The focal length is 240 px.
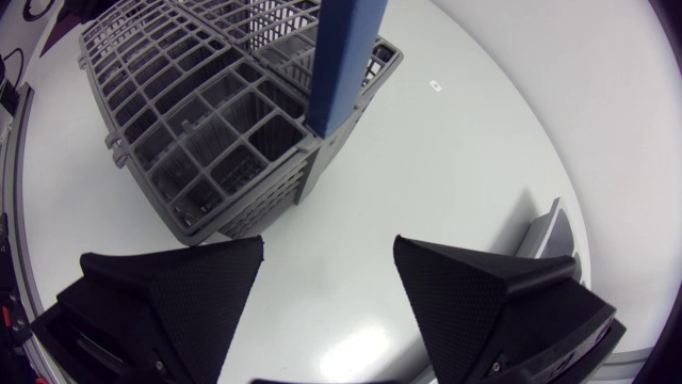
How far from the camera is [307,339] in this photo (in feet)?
0.551

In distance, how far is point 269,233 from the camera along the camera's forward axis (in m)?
0.192

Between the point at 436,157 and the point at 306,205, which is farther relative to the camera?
the point at 436,157

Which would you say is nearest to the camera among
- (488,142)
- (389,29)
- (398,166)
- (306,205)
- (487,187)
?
(306,205)

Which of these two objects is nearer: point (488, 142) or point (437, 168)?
point (437, 168)

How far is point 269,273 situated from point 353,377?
0.402ft

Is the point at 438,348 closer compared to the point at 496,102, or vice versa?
the point at 438,348

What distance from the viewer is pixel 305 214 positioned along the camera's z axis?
0.670 ft

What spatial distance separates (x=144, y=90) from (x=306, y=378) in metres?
0.233

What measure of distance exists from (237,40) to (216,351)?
0.140 meters

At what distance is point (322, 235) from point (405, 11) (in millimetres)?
437

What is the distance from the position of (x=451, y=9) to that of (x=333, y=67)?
0.584m

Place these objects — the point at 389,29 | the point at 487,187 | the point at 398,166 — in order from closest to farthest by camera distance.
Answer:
the point at 398,166, the point at 487,187, the point at 389,29

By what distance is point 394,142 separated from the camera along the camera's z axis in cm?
25.0

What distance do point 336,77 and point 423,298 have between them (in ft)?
0.263

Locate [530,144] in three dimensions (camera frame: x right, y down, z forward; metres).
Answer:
(0.360, -0.064, 0.327)

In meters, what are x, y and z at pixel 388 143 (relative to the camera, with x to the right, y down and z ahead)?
(0.060, -0.038, 0.248)

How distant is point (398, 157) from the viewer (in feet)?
0.803

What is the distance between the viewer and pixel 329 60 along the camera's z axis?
6.2 centimetres

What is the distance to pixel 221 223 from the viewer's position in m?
0.078

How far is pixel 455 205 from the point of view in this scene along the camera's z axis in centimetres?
24.2

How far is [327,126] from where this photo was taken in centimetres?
9.0

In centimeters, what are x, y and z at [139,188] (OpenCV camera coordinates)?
(-18.1, 0.8, 17.5)
